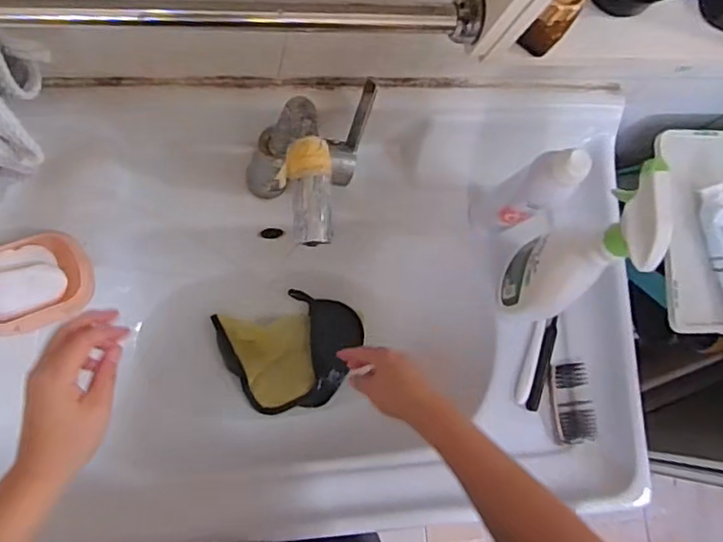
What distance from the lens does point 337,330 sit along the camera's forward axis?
0.77m

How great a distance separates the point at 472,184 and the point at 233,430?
0.42 metres

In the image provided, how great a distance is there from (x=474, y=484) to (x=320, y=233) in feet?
0.84

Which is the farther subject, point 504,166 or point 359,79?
point 504,166

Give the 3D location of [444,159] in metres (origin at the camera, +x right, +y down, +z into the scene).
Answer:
(0.096, -0.131, 0.713)

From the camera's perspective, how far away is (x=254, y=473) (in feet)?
2.27

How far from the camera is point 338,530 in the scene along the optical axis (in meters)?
0.68

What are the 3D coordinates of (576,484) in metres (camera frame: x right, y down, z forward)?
(0.252, 0.255, 0.697)

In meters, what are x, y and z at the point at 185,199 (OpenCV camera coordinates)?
(-0.207, -0.084, 0.666)

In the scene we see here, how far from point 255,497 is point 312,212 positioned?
1.365ft

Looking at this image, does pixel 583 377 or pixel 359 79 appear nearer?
pixel 359 79

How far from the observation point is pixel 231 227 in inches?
27.83

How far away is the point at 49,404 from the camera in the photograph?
1.293ft

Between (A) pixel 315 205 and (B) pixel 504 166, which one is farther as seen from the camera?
(B) pixel 504 166

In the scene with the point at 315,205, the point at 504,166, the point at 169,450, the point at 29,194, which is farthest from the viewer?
the point at 504,166

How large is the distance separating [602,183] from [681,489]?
49.93 inches

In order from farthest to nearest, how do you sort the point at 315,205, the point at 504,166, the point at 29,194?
the point at 504,166 > the point at 29,194 > the point at 315,205

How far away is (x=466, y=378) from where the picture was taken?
71.6 centimetres

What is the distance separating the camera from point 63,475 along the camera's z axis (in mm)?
396

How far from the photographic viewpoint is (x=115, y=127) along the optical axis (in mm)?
584

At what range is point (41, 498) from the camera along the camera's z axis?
0.38 meters

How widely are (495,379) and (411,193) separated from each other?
0.25 meters

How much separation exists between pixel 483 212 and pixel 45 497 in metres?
0.56
